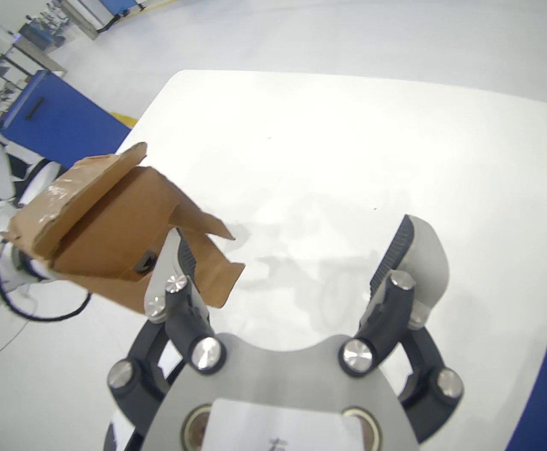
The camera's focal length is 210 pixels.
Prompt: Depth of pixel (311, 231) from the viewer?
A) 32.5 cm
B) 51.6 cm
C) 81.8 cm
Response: A

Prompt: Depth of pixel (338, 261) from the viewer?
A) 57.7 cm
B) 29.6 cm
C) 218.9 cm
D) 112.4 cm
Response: B

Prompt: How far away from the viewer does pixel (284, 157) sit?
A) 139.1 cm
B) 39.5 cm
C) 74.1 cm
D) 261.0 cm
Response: B

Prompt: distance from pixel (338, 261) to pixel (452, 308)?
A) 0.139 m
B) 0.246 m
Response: A

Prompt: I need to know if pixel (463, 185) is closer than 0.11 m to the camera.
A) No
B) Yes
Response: A

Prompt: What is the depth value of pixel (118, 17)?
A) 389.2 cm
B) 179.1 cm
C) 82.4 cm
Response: A

